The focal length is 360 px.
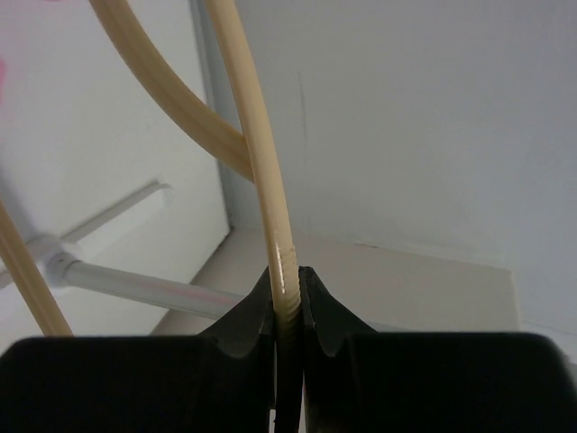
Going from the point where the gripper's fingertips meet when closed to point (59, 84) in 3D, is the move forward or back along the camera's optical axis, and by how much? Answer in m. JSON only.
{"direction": "forward", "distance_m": 0.186}

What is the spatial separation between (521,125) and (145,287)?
55.2cm

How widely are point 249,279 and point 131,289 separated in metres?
0.385

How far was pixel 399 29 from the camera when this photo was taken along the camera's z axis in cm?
50.1

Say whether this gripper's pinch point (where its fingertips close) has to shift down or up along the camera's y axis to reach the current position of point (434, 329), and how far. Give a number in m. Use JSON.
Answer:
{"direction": "down", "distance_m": 0.158}

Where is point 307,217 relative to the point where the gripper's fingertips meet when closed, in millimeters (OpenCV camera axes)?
(29, -28, 595)

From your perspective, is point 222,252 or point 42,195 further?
point 222,252

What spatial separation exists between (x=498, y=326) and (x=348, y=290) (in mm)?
253

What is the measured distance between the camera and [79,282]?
32.7 cm

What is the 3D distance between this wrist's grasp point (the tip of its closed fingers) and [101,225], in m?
0.329

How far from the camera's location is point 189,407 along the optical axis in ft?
0.115

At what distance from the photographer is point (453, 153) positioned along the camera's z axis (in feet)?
1.892

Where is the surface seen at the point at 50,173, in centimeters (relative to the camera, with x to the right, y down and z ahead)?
(-23.9, -4.6, 34.3)

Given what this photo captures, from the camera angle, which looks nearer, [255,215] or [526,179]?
[526,179]

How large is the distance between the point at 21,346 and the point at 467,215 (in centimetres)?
68.9

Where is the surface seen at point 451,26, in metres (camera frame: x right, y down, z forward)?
(0.214, -0.266, 0.480)

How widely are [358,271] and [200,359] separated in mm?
665

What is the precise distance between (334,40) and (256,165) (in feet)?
1.695

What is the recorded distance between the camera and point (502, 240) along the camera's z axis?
644mm

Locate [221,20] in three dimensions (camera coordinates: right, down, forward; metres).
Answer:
(-0.018, -0.050, 0.088)

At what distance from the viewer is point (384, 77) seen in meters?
0.544

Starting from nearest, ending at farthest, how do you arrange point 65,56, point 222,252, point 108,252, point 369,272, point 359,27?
point 65,56, point 108,252, point 359,27, point 369,272, point 222,252

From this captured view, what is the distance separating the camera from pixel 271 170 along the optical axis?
0.308ft

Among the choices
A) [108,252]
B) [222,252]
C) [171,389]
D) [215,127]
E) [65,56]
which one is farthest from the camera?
[222,252]

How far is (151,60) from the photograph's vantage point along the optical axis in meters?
0.092

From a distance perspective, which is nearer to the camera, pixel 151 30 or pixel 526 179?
pixel 151 30

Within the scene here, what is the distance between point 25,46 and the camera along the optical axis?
301 mm
